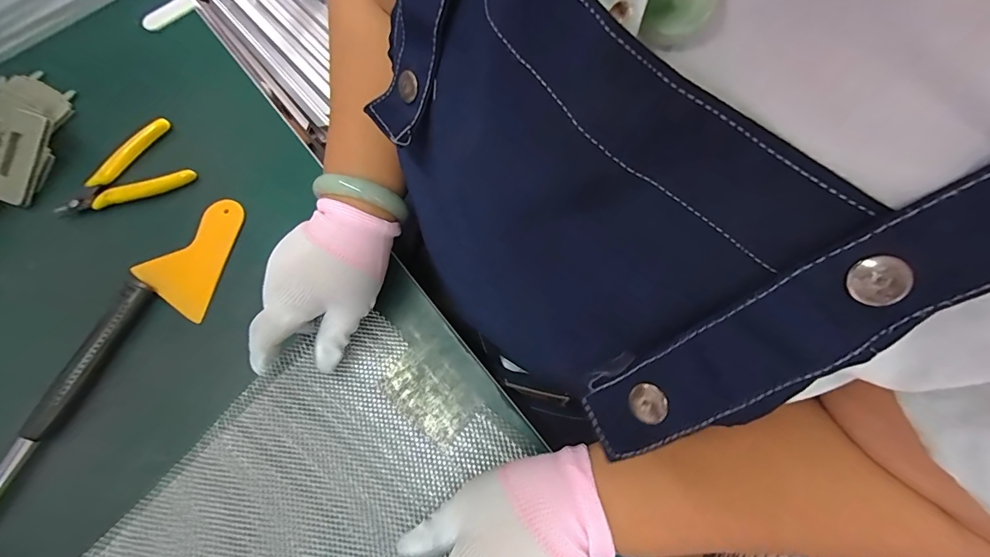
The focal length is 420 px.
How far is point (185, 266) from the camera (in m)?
0.367
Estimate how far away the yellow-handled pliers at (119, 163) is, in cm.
39.7
